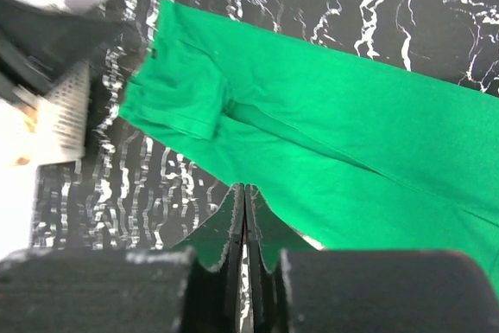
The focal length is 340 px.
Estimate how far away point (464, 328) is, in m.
0.030
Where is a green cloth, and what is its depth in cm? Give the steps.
Location: (369, 154)
Endpoints: (307, 233), (366, 60)
Apparent size = sqrt((366 - 307)**2 + (233 - 60)**2) = 183 px
Physical size ~ 21.9 cm
Depth = focal length * physical size / apparent size = 340 * 21.9 / 183 = 40.7 cm
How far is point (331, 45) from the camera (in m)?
0.433
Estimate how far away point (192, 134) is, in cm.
50.5
